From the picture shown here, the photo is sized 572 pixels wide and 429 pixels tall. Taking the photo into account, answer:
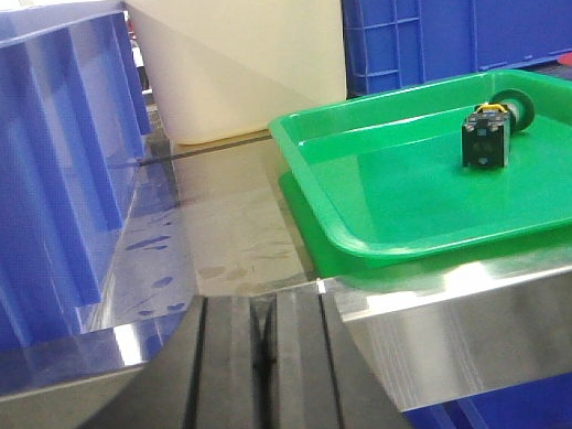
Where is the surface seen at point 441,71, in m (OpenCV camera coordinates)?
(0.184, -0.171, 0.652)

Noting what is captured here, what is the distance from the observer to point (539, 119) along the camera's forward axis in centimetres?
50.1

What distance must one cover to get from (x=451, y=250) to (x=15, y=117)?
211 millimetres

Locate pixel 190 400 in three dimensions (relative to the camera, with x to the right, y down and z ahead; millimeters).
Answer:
(-14, 27, 80)

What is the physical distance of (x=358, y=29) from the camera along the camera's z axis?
2.068 ft

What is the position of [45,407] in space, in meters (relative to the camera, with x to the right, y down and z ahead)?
(-0.104, 0.084, 0.238)

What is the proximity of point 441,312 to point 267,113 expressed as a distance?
410 millimetres

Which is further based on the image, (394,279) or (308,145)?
(308,145)

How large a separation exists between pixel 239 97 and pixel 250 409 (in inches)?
21.43

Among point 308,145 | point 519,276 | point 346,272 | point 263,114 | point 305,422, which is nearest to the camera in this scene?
point 305,422

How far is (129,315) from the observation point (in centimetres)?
30.8

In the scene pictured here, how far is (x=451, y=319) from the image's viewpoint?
0.246 metres

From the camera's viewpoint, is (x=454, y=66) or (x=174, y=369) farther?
(x=454, y=66)

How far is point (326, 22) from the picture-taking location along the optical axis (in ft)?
1.921

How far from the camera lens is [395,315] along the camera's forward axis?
240 millimetres

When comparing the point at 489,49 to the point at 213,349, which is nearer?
the point at 213,349

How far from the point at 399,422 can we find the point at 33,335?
0.241m

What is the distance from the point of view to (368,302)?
0.248 metres

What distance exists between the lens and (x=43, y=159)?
0.248 m

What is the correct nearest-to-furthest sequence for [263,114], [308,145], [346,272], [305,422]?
[305,422]
[346,272]
[308,145]
[263,114]

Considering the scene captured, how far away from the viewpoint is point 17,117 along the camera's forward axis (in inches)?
9.32

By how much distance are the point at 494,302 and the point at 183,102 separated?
17.25 inches

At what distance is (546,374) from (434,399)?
0.177ft
